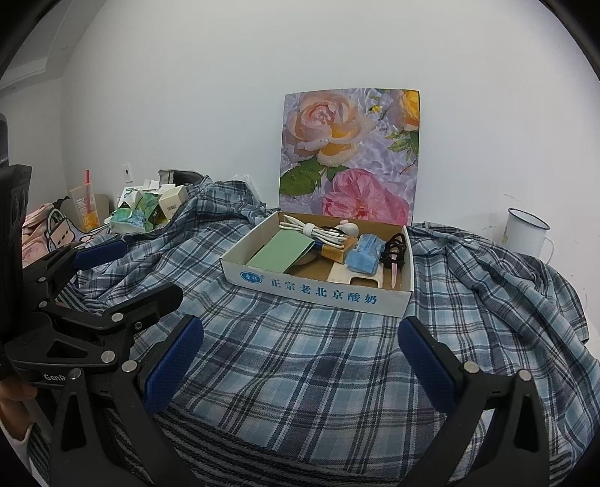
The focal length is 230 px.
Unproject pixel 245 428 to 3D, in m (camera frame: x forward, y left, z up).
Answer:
(0.133, 0.041, -0.137)

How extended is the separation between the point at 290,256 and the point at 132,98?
1016 millimetres

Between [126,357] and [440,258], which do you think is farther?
[440,258]

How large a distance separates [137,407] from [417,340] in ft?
0.342

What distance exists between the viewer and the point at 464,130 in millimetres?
333

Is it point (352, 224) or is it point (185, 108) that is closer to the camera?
point (352, 224)

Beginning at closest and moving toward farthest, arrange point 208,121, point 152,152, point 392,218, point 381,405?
point 381,405, point 392,218, point 208,121, point 152,152

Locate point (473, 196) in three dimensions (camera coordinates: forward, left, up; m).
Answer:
(0.384, -0.376, 0.115)

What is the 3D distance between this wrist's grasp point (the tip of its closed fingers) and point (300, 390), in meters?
0.088

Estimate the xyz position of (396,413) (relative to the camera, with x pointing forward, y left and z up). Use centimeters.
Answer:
(13.4, -7.5, -12.8)

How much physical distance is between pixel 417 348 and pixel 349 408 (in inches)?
4.24

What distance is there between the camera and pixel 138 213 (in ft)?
1.344

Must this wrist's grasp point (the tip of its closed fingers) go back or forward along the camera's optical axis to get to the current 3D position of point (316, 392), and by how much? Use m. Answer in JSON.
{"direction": "forward", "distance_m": 0.034}

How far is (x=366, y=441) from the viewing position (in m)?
0.117

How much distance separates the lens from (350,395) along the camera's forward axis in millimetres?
159

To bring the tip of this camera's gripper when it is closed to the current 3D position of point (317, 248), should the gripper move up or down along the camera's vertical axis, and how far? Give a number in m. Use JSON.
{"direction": "up", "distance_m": 0.038}

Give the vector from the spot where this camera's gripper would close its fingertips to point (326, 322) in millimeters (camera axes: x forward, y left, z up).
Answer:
(109, -28, -42)

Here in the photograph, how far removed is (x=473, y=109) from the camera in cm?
30.2

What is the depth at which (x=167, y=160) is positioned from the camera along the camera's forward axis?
0.676 metres

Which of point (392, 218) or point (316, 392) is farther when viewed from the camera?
point (392, 218)

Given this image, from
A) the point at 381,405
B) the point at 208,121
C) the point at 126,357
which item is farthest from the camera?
the point at 208,121

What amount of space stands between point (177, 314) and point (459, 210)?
1.813 feet

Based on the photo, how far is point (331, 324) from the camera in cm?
23.6

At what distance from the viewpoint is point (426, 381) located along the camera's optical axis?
68 mm

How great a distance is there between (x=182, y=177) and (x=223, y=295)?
1.614 feet

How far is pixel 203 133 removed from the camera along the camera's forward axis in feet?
1.890

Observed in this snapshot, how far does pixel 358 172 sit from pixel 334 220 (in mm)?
114
